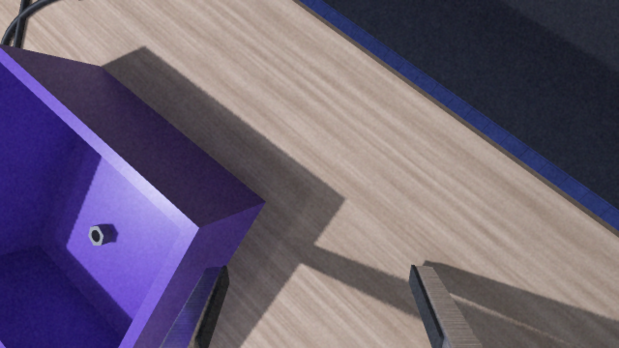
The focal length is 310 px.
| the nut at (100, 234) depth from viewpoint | 0.20m |
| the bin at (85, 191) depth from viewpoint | 0.21m |
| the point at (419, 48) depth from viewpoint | 0.60m |
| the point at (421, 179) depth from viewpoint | 0.14m |
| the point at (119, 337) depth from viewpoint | 0.21m |
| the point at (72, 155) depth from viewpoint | 0.21m |
